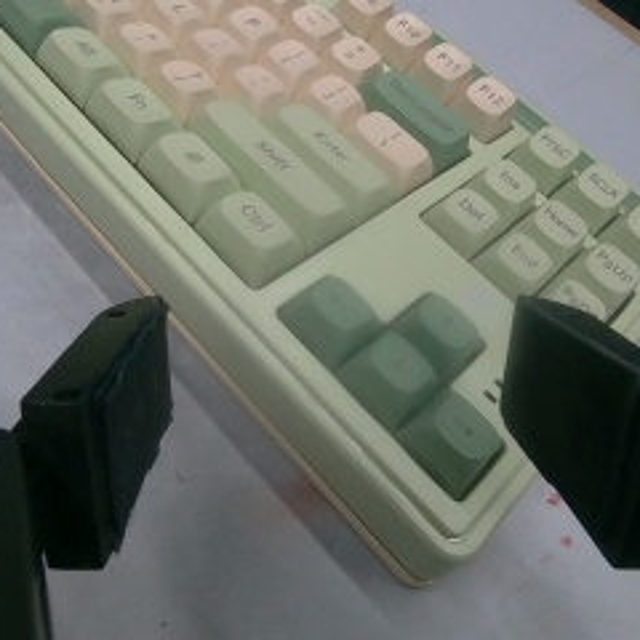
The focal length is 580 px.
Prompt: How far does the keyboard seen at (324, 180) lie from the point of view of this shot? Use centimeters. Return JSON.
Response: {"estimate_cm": 15.8}

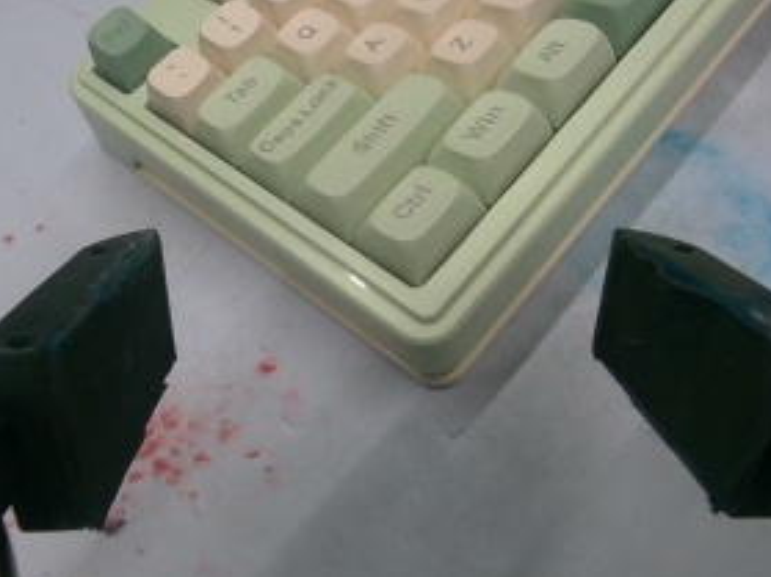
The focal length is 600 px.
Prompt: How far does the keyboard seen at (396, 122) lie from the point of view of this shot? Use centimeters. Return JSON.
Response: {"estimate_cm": 12.9}

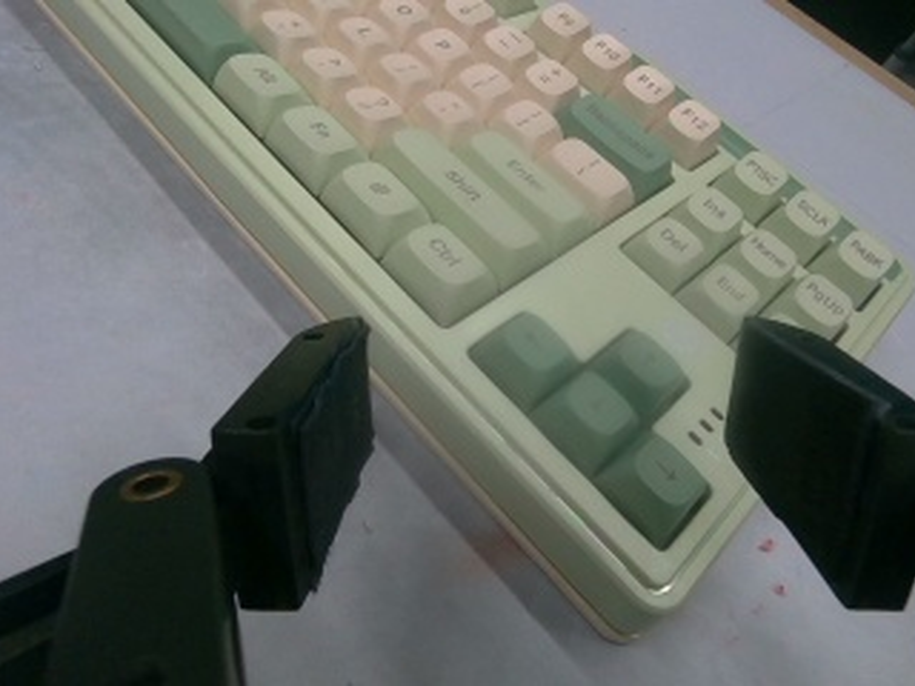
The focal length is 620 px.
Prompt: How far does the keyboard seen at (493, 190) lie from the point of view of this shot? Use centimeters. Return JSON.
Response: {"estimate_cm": 15.7}

